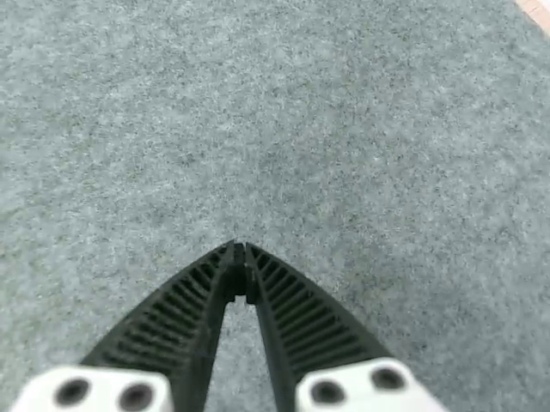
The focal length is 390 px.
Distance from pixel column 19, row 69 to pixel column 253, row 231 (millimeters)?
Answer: roughly 147mm
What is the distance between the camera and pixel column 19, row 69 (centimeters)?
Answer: 20.1cm from the camera.
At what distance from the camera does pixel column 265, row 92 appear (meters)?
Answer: I'd estimate 0.204m.
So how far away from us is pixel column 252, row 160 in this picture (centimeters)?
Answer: Depth: 19.4cm.
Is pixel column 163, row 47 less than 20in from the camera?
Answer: Yep.
